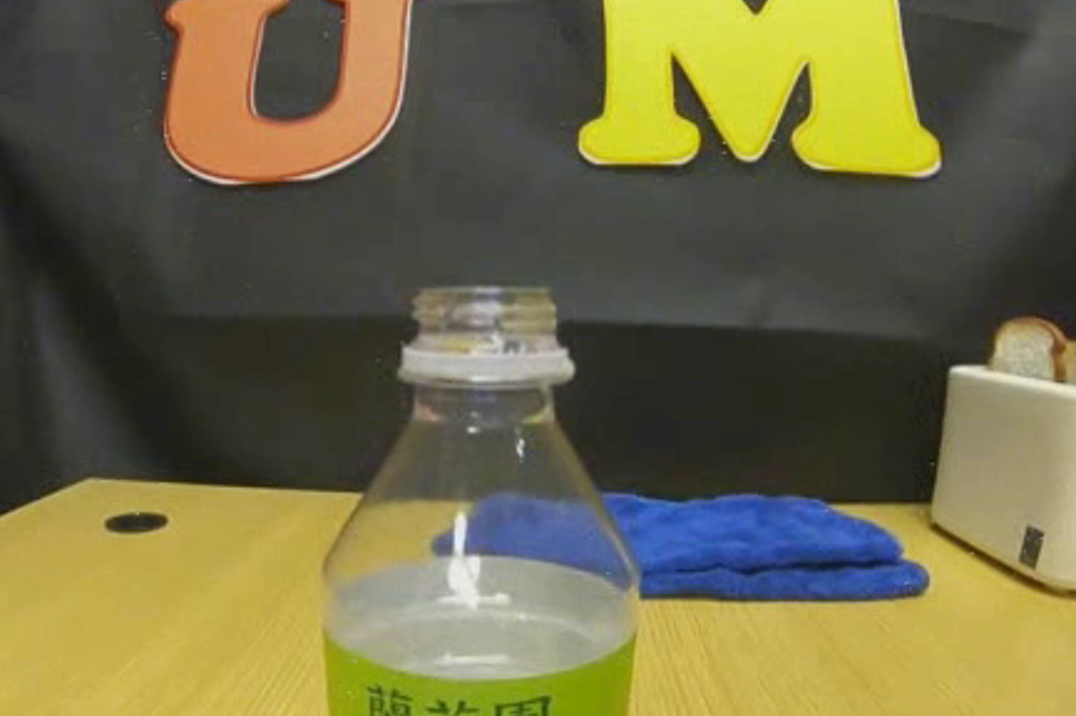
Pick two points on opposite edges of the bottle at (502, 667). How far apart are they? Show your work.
Physical size ≈ 5.5 cm
Edge pixels: (326, 667), (632, 667)
Size in pixels = 632 - 326 = 306 px
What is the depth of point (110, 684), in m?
0.38
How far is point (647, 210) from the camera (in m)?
0.70
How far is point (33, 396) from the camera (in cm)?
85.7
